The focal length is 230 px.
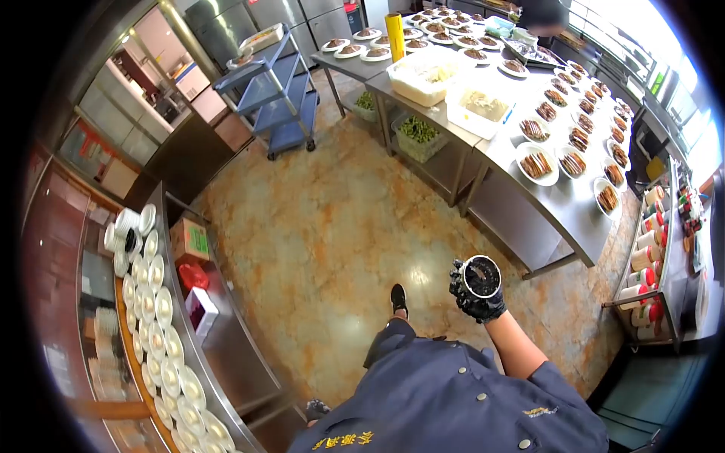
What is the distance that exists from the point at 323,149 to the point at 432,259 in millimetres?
1436

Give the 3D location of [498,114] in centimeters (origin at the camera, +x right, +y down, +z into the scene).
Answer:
(64.3, -61.3, 99.4)

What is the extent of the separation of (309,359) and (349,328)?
38.9 centimetres

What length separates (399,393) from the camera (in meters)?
0.29

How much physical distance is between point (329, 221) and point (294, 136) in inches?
33.08

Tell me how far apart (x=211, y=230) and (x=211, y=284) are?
29.43 inches

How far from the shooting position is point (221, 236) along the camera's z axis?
6.457ft

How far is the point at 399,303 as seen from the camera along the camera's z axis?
4.802 feet

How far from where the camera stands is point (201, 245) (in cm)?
163.4

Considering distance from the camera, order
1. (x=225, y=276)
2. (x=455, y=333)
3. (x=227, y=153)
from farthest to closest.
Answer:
1. (x=227, y=153)
2. (x=225, y=276)
3. (x=455, y=333)

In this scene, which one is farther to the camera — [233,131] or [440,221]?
[233,131]

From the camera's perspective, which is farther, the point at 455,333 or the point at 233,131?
the point at 233,131

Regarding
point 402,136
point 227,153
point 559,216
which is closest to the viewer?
point 559,216

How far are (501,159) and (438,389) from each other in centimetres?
93.5

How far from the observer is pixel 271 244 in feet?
6.01

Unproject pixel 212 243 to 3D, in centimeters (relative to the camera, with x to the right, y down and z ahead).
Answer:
(-168.1, 14.0, 193.6)

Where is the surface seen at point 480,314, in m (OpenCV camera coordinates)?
(0.229, 0.189, 0.455)

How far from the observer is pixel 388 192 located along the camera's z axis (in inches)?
72.02

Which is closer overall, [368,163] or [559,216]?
[559,216]

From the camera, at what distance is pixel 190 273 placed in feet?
4.65

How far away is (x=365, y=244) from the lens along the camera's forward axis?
5.553ft

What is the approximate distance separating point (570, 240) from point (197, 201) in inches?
131.93

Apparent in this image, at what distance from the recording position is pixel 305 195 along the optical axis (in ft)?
6.42
